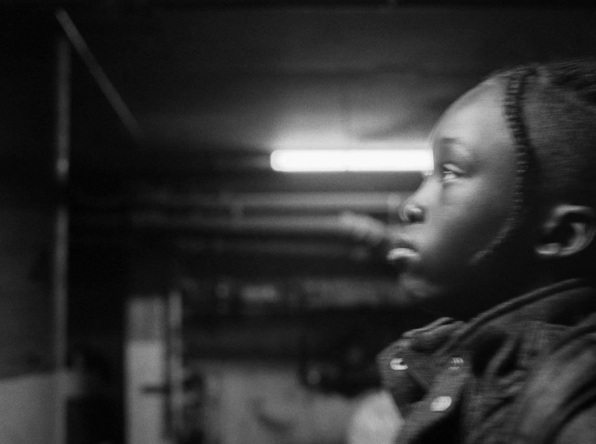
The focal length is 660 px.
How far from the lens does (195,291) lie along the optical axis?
912 centimetres

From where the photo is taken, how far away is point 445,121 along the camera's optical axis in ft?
4.53

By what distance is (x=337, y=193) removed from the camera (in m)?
8.61

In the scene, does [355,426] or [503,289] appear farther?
[355,426]

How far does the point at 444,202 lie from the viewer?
1313 millimetres

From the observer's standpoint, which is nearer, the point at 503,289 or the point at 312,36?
the point at 503,289

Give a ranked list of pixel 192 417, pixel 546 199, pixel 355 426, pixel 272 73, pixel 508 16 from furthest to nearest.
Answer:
pixel 192 417, pixel 355 426, pixel 272 73, pixel 508 16, pixel 546 199

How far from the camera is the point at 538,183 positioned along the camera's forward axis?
124 cm

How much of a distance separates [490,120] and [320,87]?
4.01 meters

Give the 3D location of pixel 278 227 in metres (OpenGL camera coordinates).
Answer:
(-0.24, -0.07, -8.44)

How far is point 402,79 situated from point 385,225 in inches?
168

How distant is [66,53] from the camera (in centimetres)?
373

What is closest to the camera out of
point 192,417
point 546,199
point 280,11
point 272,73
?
point 546,199

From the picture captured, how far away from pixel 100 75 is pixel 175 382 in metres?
5.38

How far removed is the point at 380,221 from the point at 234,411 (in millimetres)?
3380

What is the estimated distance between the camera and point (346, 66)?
187 inches

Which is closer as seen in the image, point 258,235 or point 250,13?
point 250,13

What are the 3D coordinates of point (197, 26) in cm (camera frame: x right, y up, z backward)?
(-61, 118, -403)

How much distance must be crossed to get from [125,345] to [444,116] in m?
8.37

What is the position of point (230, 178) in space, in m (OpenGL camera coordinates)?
(-0.84, 0.54, -8.27)

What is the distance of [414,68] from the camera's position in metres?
4.76

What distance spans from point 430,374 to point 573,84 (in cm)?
63

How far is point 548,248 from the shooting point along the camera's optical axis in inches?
48.7
